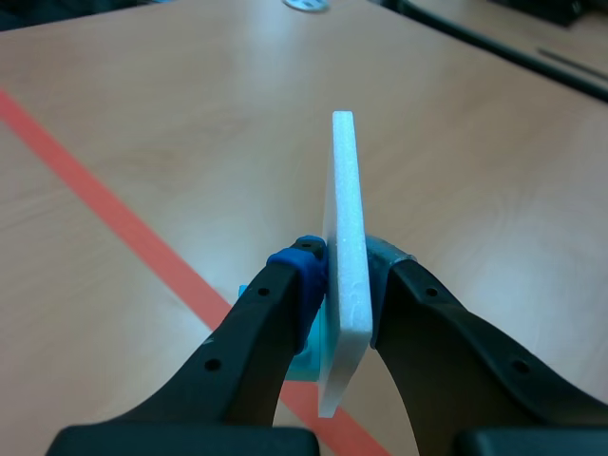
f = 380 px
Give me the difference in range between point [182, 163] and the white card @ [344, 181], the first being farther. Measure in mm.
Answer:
185 millimeters.
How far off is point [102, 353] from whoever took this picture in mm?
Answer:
199 millimeters.
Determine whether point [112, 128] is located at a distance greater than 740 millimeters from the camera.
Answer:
No.
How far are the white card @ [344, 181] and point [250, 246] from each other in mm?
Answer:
158 millimeters.
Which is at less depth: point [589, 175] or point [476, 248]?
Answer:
Point [476, 248].
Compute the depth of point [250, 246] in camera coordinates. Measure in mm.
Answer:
255 millimeters.
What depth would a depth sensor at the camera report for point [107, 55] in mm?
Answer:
367 millimeters.
